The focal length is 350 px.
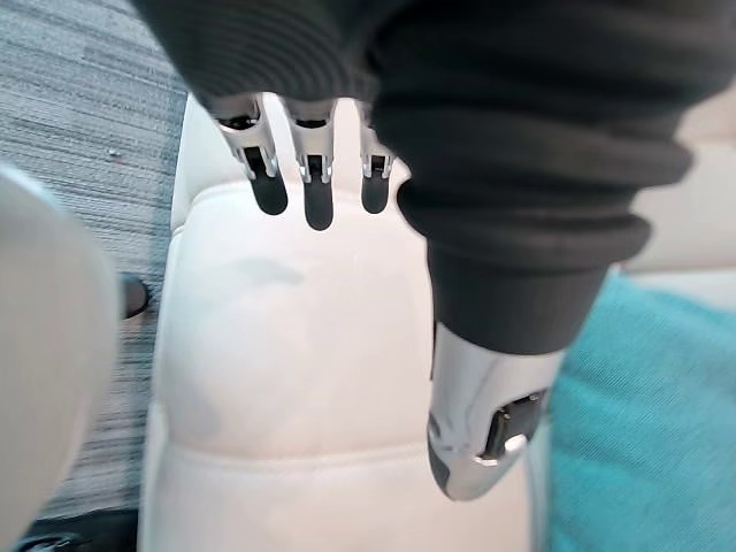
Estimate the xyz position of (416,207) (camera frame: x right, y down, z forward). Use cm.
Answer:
(0.7, -1.4, 6.3)

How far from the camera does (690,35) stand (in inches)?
1.72

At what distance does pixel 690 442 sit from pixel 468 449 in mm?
303

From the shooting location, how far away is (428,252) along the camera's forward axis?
66mm

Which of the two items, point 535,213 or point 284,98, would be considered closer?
point 535,213

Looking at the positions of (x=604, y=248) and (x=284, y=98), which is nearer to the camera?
(x=604, y=248)

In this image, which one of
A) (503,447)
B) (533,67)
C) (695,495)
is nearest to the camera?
(533,67)

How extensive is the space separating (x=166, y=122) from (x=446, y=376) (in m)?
0.677

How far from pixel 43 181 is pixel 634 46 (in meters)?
0.676

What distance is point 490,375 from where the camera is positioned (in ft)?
0.225

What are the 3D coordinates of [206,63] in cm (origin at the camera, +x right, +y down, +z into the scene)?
(-3.5, -4.6, 7.2)

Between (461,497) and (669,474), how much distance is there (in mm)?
291

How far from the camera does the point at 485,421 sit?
73 millimetres

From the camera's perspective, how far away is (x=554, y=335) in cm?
6.2

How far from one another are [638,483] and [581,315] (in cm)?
31.9

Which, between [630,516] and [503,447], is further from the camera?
[630,516]

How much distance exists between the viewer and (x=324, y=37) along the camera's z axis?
59mm

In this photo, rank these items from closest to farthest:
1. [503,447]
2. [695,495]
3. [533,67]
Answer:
[533,67], [503,447], [695,495]

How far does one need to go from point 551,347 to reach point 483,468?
3.4cm

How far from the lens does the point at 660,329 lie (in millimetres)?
295

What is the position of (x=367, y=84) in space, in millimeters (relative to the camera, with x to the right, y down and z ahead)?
(-2, -36, 63)

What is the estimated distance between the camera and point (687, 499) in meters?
0.259

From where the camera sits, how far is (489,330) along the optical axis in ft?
0.207
